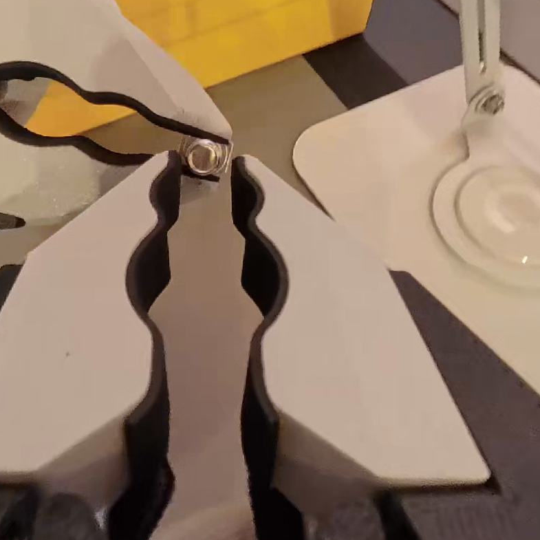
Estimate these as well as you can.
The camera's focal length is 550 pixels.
- What distance separates the yellow bin located at (267, 13) from the camera?
- The camera is separated from the yellow bin located at (267, 13) by 344 mm.
- What distance separates the surface at (321, 20) from the camera?
- The camera is separated from the surface at (321, 20) by 373 mm.
- What distance separates the surface at (320, 137) from the camera?
- The camera is separated from the surface at (320, 137) by 349 mm.
- What distance separates the surface at (191, 446) from the camera?
- The camera is separated from the surface at (191, 446) by 260 mm.
- What distance separates the bolt located at (205, 155) from the camera?
- The camera is separated from the bolt located at (205, 155) by 151 mm.
- What distance separates the surface at (95, 445) from the camera?
- The camera is separated from the surface at (95, 445) by 67 mm.
- please estimate depth for the surface at (219, 422)
- The surface at (219, 422) has a depth from the camera of 266 mm.
- How far is the yellow bin located at (267, 13) from the bolt located at (205, 155)?
- distance from the yellow bin located at (267, 13) to the bolt located at (205, 155) is roughly 236 mm
